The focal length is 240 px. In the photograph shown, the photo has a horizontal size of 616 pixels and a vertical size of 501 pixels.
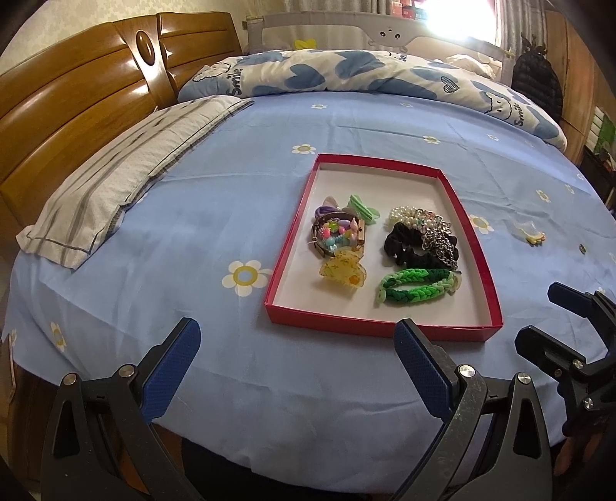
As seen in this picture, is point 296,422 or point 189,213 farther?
point 189,213

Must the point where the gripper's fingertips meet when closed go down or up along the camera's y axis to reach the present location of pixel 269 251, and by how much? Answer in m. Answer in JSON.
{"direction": "up", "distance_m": 0.038}

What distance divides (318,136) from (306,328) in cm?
42.2

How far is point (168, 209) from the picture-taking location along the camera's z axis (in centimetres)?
33.4

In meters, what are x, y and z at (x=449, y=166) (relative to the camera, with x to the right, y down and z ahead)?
(0.303, -0.175, 0.380)

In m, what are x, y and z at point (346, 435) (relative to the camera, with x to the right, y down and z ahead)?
(0.036, 0.131, 0.132)

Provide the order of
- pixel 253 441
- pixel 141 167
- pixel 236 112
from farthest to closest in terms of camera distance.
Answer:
pixel 236 112 > pixel 141 167 > pixel 253 441

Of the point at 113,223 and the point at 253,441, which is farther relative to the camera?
the point at 113,223

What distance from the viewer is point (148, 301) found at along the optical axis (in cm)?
21.7

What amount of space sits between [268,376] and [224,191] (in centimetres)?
28.2

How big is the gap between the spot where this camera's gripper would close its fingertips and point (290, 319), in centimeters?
6.0

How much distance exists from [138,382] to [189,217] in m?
0.291

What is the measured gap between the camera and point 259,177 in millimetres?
371

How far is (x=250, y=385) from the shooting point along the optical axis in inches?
6.44

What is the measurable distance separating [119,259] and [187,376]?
205mm

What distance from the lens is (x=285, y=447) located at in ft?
0.429

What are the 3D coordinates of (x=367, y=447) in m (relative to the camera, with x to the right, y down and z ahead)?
(0.050, 0.139, 0.124)

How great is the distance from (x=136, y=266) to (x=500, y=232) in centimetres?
50.8

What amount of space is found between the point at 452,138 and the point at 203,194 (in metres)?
0.601

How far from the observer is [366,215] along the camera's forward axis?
10.65 inches

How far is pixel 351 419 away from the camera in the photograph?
0.140 meters

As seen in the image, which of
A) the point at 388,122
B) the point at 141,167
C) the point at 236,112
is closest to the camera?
the point at 141,167

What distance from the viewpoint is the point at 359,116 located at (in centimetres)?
55.2

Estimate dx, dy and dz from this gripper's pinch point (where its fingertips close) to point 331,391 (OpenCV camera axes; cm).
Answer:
(2.6, 6.9, 2.6)

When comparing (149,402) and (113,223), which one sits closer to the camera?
(149,402)

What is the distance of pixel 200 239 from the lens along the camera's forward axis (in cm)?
27.9

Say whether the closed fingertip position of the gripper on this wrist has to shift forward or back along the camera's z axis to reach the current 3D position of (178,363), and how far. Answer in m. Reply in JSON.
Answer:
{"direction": "back", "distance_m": 0.047}
